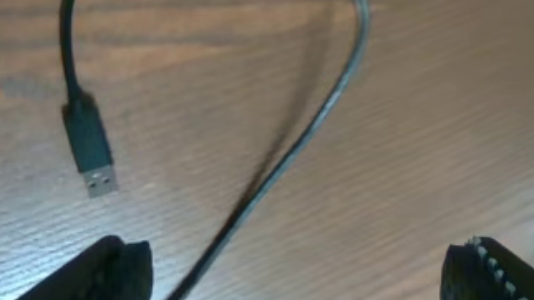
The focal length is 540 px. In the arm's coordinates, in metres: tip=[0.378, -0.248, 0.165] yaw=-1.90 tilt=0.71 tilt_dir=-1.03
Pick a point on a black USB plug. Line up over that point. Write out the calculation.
Black USB plug: at (83, 121)
Spot straight below the gripper: (112, 171)
Gap right in the image: about -0.014 m
Gap up in the image: about 0.023 m
Image right, in the arm's axes = (cos(yaw), sin(yaw)) = (cos(-1.90), sin(-1.90)) = (-0.323, -0.946)
Image up, in the arm's axes = (-sin(yaw), cos(yaw)) = (0.946, -0.323)
Move = gap right * image right + gap up * image up = -0.014 * (-0.323, -0.946) + 0.023 * (0.946, -0.323) = (0.026, 0.006) m
New position = tip + move = (0.378, -0.248) + (0.026, 0.006) = (0.404, -0.242) m
Distance to move = sqrt(0.026^2 + 0.006^2) = 0.027 m
Lined up before moving (within 0.02 m)? 0.027 >= 0.02, so no
